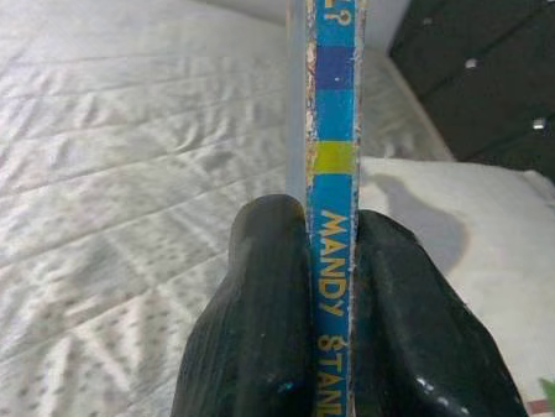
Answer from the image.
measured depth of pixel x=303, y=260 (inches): 3.1
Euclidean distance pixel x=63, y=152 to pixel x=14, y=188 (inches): 3.8
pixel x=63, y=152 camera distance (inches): 27.0
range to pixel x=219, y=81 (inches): 39.3
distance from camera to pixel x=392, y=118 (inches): 44.0
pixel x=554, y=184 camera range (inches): 31.3
